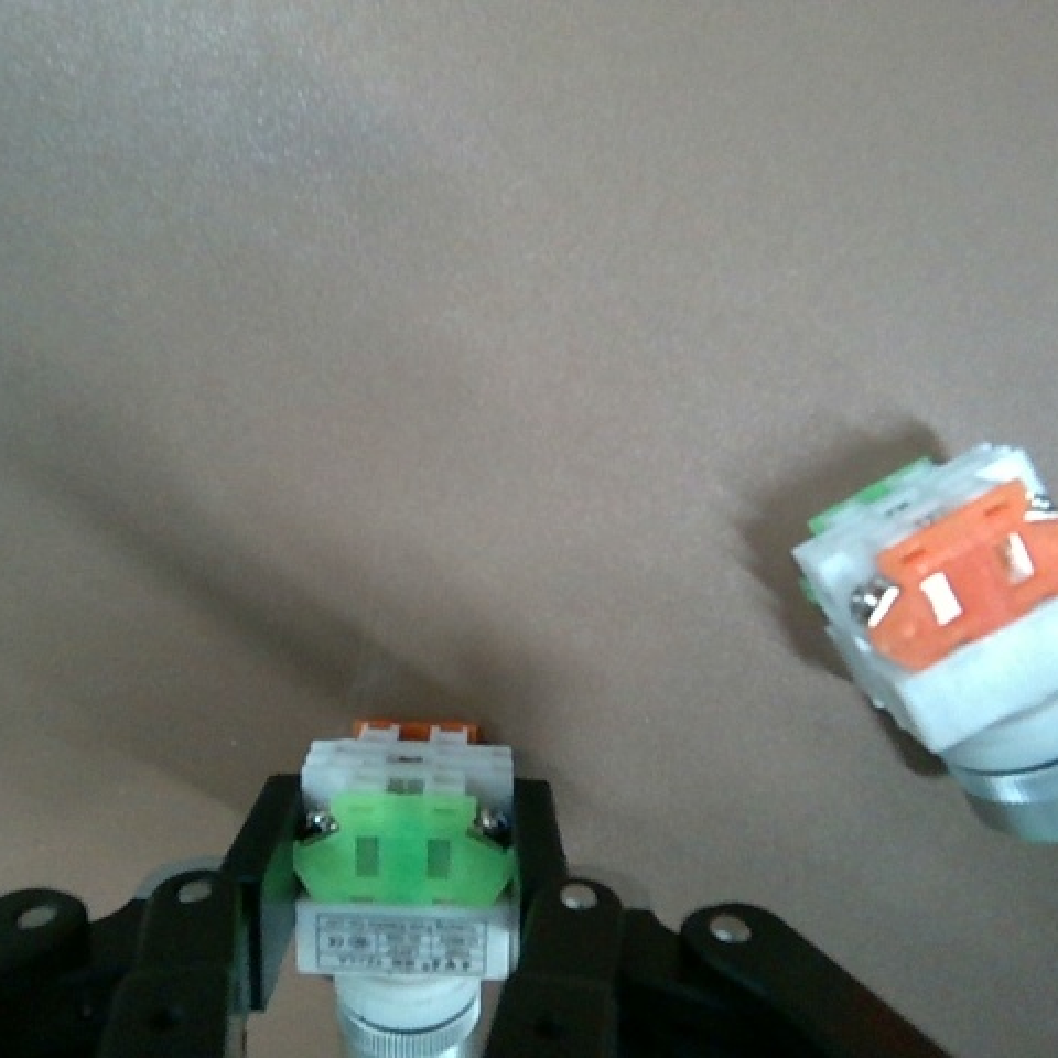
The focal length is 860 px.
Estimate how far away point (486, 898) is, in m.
0.140
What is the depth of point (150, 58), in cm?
14.2
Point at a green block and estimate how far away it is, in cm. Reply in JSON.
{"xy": [397, 847], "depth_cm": 13.9}
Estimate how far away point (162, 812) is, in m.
0.169
